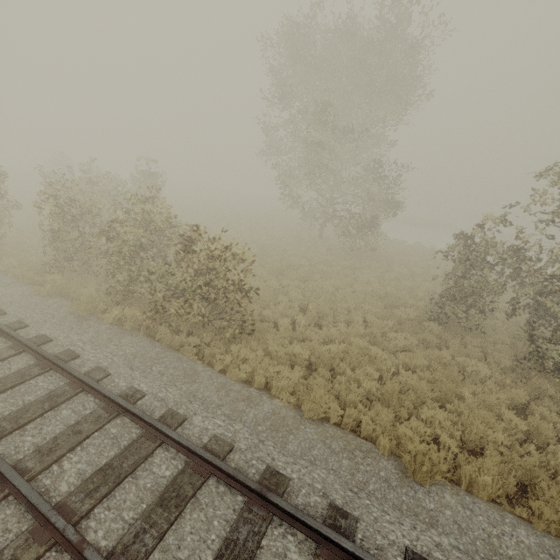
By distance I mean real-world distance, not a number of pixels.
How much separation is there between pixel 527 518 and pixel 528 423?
117 inches

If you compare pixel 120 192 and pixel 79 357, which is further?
pixel 120 192

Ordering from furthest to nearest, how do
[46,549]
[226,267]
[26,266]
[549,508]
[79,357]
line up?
[26,266] > [226,267] > [79,357] > [549,508] > [46,549]

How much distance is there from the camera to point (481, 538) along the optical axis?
13.2 ft

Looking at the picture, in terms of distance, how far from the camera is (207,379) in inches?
249

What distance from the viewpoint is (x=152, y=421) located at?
4695mm

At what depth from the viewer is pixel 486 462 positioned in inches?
193

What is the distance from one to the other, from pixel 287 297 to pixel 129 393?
7.50m

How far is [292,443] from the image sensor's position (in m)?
5.07

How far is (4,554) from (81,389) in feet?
8.35

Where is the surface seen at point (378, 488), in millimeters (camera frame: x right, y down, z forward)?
(1582, 3354, 4500)

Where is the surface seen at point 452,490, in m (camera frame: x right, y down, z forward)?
(2.88, 3.51, 4.66)

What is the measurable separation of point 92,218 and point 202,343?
6.58 m

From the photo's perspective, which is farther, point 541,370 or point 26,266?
point 26,266

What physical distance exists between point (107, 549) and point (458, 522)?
480 centimetres

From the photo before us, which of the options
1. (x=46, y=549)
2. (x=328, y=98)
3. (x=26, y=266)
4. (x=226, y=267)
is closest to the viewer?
(x=46, y=549)

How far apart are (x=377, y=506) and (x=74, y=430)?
193 inches

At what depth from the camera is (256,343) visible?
7879mm

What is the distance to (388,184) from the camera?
16.5 metres

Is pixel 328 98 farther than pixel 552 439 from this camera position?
Yes

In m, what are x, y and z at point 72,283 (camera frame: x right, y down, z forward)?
(-7.33, 0.14, 9.88)

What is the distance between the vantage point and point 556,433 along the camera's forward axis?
21.6 ft

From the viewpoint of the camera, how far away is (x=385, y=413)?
605cm
